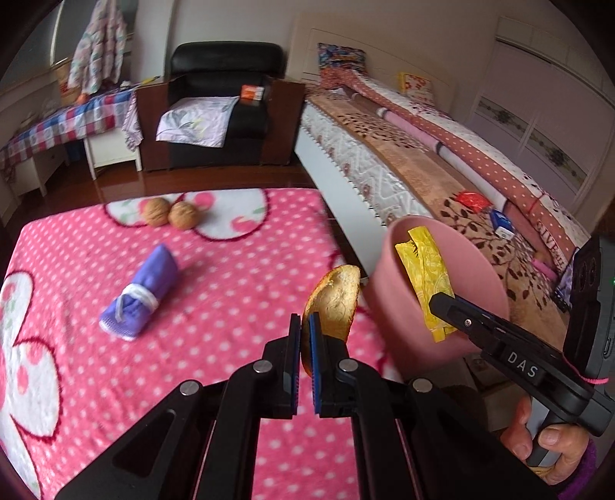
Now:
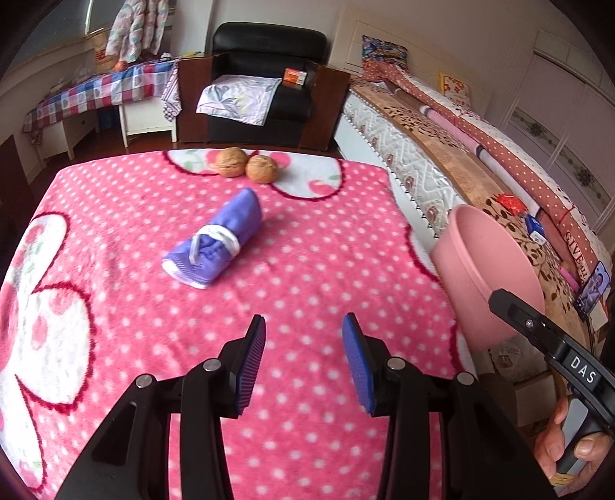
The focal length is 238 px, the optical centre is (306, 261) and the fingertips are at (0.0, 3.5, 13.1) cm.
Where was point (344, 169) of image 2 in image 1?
[270, 199]
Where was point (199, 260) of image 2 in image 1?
[123, 318]
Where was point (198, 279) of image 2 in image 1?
[126, 333]
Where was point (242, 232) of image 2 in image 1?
[159, 288]
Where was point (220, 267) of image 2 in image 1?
[143, 321]
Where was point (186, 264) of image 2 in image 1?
[115, 322]
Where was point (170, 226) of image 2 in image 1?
[108, 282]
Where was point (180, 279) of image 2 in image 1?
[114, 333]
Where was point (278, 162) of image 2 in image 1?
[201, 205]
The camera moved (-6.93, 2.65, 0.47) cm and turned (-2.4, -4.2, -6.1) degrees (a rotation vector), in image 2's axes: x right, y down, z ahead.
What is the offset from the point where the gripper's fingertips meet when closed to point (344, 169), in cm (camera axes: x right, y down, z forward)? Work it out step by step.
Match in image 1: (270, 199)
Lens distortion: too large to triangulate
Depth ~ 30.9 cm
Right of the camera ~ 5.4 cm
Down from the camera ~ -12.7 cm
Offset = (right, down, depth) - fingertips = (5.4, -12.7, 30.9) - (0.0, 3.5, 13.1) = (5.4, -16.2, 17.8) cm
Would closing now pinch that exact spot? no
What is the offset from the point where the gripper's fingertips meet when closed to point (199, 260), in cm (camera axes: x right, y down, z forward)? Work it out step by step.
Match in image 1: (123, 318)
Lens distortion: too large to triangulate
Depth ~ 16.3 cm
Right of the camera ~ -7.9 cm
Down from the camera ~ -0.1 cm
Offset = (right, down, depth) - fingertips = (-7.9, -0.1, 16.3) - (0.0, 3.5, 13.1) = (-7.9, -3.6, 3.2) cm
Would closing now pinch that exact spot? no
